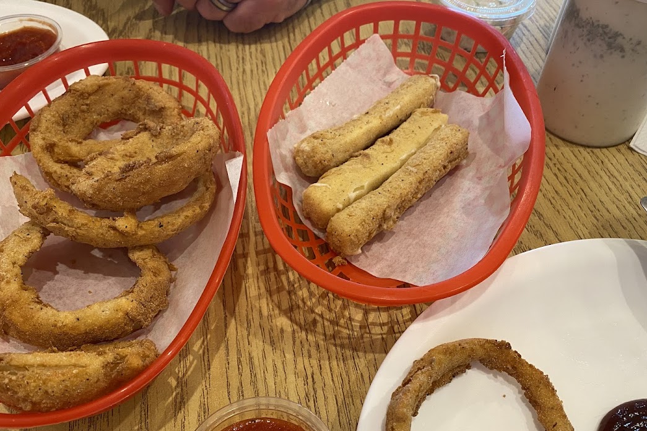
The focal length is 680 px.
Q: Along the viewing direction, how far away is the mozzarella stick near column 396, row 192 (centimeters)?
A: I'd estimate 38.2 cm.
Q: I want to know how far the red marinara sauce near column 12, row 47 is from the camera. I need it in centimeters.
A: The red marinara sauce near column 12, row 47 sits about 47.0 cm away.
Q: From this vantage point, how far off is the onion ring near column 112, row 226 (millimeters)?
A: Maybe 346 mm.
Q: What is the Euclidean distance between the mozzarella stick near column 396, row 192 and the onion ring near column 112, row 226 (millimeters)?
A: About 154 mm, straight-line.
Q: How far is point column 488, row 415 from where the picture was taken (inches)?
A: The depth is 12.9 in.
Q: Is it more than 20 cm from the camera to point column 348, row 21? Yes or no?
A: yes
